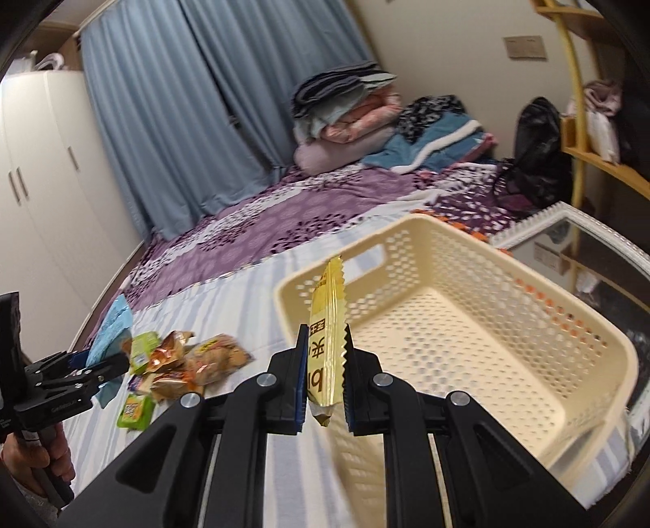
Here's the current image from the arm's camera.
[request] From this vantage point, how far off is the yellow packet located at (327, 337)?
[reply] Seen from the camera, the yellow packet located at (327, 337) lies at a depth of 8.5 cm.
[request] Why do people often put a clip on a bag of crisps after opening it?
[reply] A clip keeps air and moisture out so the crisps stay crunchy.
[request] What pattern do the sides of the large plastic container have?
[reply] The sides are covered in rows of small holes.
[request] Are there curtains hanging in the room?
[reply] Yes, there are.
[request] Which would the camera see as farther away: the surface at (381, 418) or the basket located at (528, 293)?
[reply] Ranking the surface at (381, 418) and the basket located at (528, 293) by depth, the farther comes out as the basket located at (528, 293).
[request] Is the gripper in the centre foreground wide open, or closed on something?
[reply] Closed on something.
